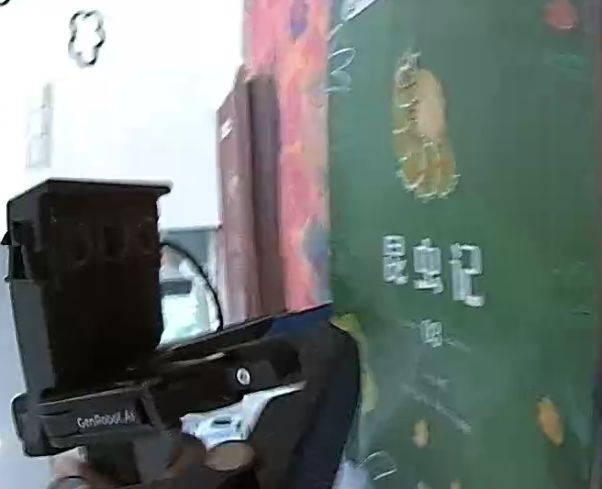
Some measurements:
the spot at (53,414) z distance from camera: 20.5 centimeters
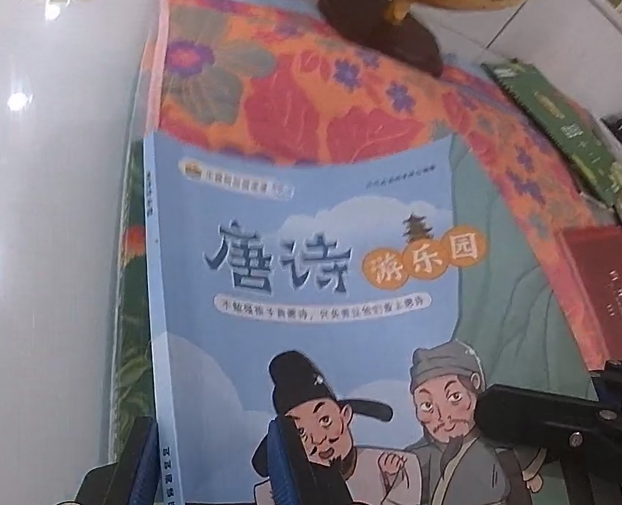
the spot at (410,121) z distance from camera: 32.0 centimeters
